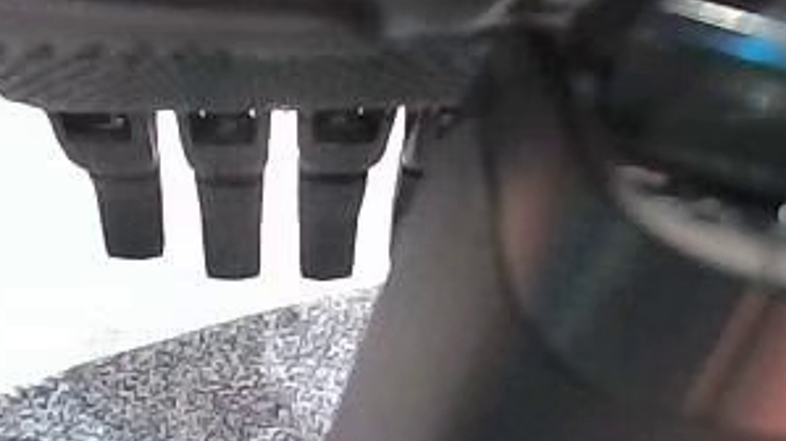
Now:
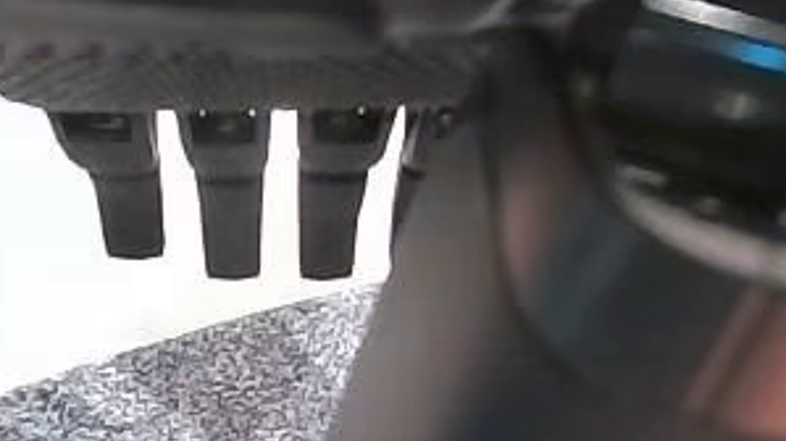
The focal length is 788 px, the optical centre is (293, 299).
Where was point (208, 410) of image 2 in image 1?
[204, 408]
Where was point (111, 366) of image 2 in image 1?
[110, 365]
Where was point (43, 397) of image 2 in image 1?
[43, 394]
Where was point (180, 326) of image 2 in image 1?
[178, 326]
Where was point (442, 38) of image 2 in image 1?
on the gripper
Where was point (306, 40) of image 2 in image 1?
on the gripper
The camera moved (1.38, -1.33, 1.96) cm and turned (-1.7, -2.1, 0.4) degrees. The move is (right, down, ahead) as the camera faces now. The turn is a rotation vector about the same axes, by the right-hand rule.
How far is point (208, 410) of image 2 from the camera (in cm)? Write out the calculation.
In image 1: (204, 408)
Lens distortion: small
Without the rotation = (204, 408) rotated by (1.7, 2.1, -0.4) degrees = (234, 384)
Disparity in x = 234 - 208 = 26 px
Pixels from centre = 234 - 293 = -59 px
Depth = (focal length × move right - pixels from centre × move ahead) / disparity = (788 × 1.38 - (-59) × 1.96) / 26 = (1087.44 - (-115.64)) / 26 = 1203.08 / 26 = 46.3 cm
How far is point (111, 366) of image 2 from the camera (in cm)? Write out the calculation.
In image 1: (110, 365)
Lens distortion: small
Without the rotation = (110, 365) rotated by (1.7, 2.1, -0.4) degrees = (141, 342)
Disparity in x = 141 - 111 = 30 px
Pixels from centre = 141 - 293 = -152 px
Depth = (focal length × move right - pixels from centre × move ahead) / disparity = (788 × 1.38 - (-152) × 1.96) / 30 = (1087.44 - (-297.92)) / 30 = 1385.36 / 30 = 46.2 cm
